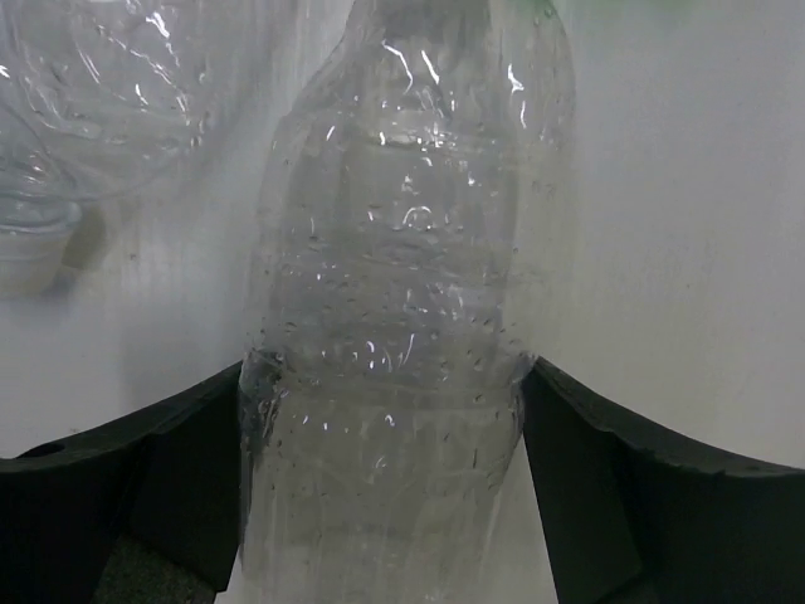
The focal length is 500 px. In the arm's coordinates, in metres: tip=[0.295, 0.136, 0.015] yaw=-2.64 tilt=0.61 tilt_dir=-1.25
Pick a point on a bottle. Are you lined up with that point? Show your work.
Bottle: at (386, 364)
Where the gripper would land if lowered straight down: (394, 361)
Offset right in the image ≈ -0.003 m
Offset up in the image ≈ 0.004 m
Image right, in the arm's axes = (cos(yaw), sin(yaw)) = (cos(-2.64), sin(-2.64)) = (-0.877, -0.481)
Image up, in the arm's axes = (-sin(yaw), cos(yaw)) = (0.481, -0.877)
Move = offset right * image right + offset up * image up = -0.003 * (-0.877, -0.481) + 0.004 * (0.481, -0.877) = (0.005, -0.002) m
Target = tip + move = (0.295, 0.136) + (0.005, -0.002) = (0.300, 0.134) m
Length of the move = sqrt(0.005^2 + (-0.002)^2) = 0.005 m
Lined up (within 0.02 m)? 0.005 < 0.02, so yes
